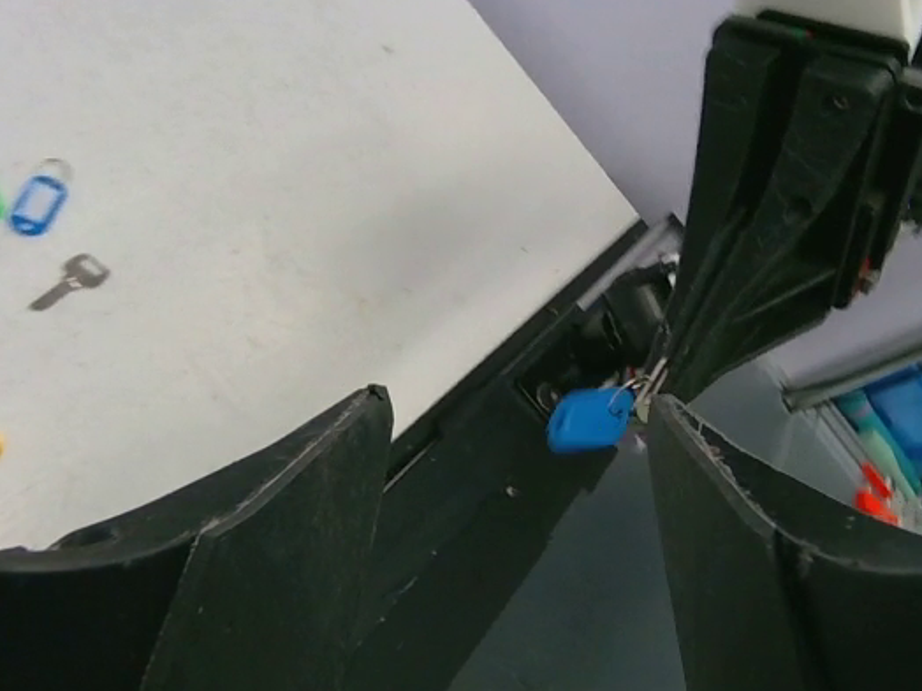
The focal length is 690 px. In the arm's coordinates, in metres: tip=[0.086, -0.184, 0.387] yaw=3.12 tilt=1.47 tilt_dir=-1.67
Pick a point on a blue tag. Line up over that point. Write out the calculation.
Blue tag: pixel (590, 415)
Spot straight below the gripper: (154, 618)
Error right in the picture ≈ 0.069 m
Error up in the picture ≈ 0.039 m
Picture right, in the arm's axes = (cos(yaw), sin(yaw)) = (cos(3.12), sin(3.12)) = (-1.000, 0.022)
Picture up, in the arm's axes = (-sin(yaw), cos(yaw)) = (-0.022, -1.000)
Move = error right * picture right + error up * picture up = 0.069 * (-1.000, 0.022) + 0.039 * (-0.022, -1.000) = (-0.070, -0.037) m
New position = tip + move = (0.086, -0.184) + (-0.070, -0.037) = (0.016, -0.221) m
Distance to move = sqrt((-0.070)^2 + (-0.037)^2) = 0.079 m
Lined up before moving (within 0.02 m)? 0.079 >= 0.02, so no
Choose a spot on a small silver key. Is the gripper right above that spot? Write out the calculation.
Small silver key: pixel (87, 273)
Spot straight below the gripper: (154, 618)
Error right in the picture ≈ -0.102 m
Error up in the picture ≈ 0.207 m
Picture right, in the arm's axes = (cos(yaw), sin(yaw)) = (cos(3.12), sin(3.12)) = (-1.000, 0.022)
Picture up, in the arm's axes = (-sin(yaw), cos(yaw)) = (-0.022, -1.000)
Move = error right * picture right + error up * picture up = -0.102 * (-1.000, 0.022) + 0.207 * (-0.022, -1.000) = (0.097, -0.209) m
New position = tip + move = (0.086, -0.184) + (0.097, -0.209) = (0.183, -0.393) m
Distance to move = sqrt(0.097^2 + (-0.209)^2) = 0.230 m
Lined up (within 0.02 m)? 0.230 >= 0.02, so no
